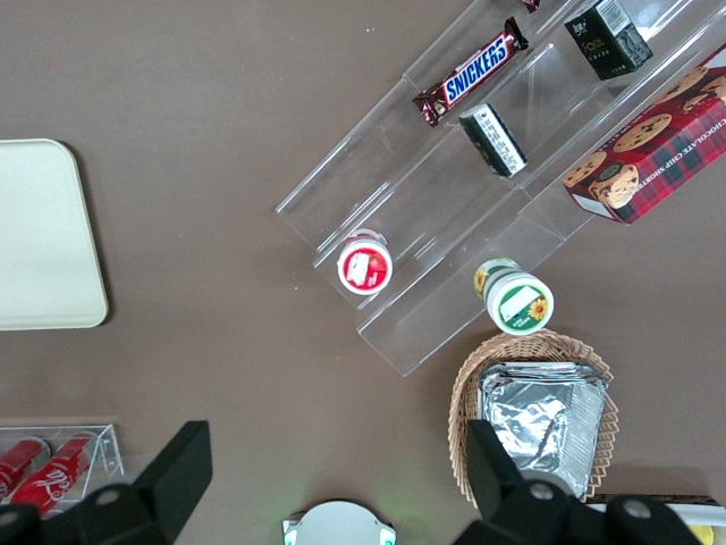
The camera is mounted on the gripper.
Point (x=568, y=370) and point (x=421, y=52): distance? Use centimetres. 44.0 cm
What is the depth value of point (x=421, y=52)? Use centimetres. 54.1 cm
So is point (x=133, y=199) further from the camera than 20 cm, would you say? yep
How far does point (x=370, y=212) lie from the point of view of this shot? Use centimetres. 58.9 cm
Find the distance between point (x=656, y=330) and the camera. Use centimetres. 63.8 cm
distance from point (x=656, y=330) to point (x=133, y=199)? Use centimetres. 73.3 cm
